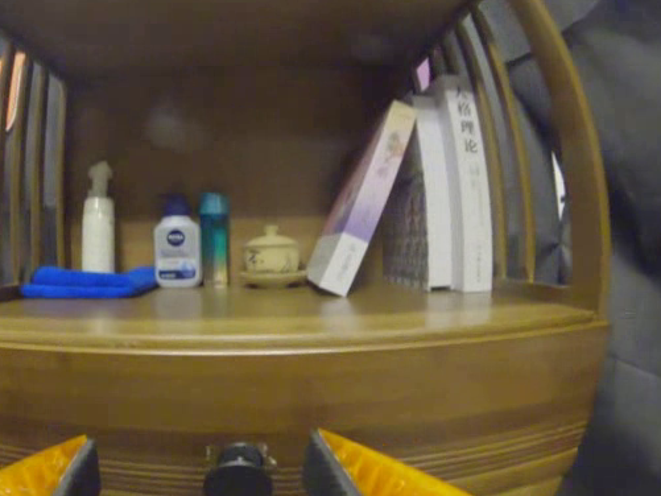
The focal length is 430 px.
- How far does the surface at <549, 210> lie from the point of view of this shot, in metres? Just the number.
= 0.937
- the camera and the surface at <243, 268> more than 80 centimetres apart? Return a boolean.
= False
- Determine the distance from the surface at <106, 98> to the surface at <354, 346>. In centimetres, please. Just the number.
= 58.4
